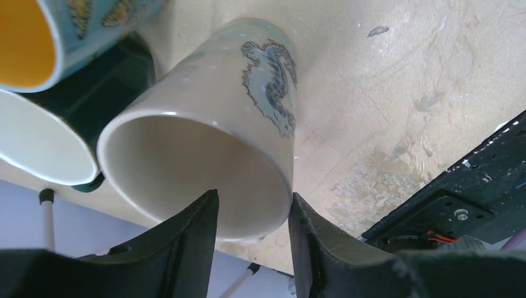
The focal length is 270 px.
If a scanner bar swept this photo starting at its right side, which would it pass over sooner, the green mug at x=53, y=119 or the cream mug at x=200, y=138?
Answer:
The cream mug.
To set a cup down right next to the blue mug at x=59, y=32, which side of the image should it go on, left or right?
Answer:
Left.
Scanning the image from left to right, is the green mug at x=53, y=119 passed before the cream mug at x=200, y=138?
Answer:
Yes.
If the two objects were slid sideways until they lined up along the camera's line of sight, which would block the other from view, the blue mug at x=59, y=32 or the cream mug at x=200, y=138?
Answer:
The blue mug.
